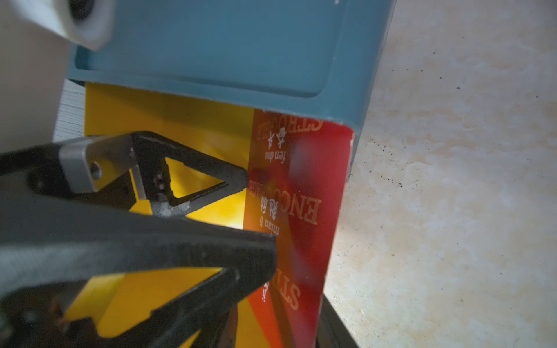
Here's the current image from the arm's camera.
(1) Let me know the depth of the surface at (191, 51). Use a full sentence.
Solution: From where the picture was taken, the surface at (191, 51) is about 9.0 cm away.
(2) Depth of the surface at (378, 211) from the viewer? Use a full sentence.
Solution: The surface at (378, 211) has a depth from the camera of 25.9 cm.
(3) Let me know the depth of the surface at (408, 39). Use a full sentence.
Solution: The scene depth at the surface at (408, 39) is 25.7 cm.
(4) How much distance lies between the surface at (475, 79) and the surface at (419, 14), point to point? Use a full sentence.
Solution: The Euclidean distance from the surface at (475, 79) to the surface at (419, 14) measures 10.5 cm.
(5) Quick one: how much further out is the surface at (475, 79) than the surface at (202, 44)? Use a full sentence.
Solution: The surface at (475, 79) is farther from the camera than the surface at (202, 44) by 14.3 cm.
